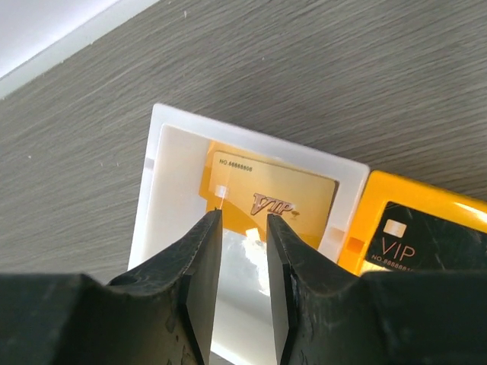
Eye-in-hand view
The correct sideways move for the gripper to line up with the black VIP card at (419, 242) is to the right.
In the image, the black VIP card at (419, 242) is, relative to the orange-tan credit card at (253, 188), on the right.
